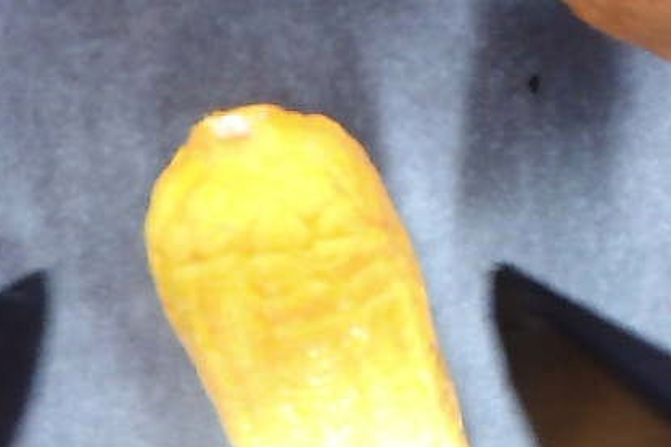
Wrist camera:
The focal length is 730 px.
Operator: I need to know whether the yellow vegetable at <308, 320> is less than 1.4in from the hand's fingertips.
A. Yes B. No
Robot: A
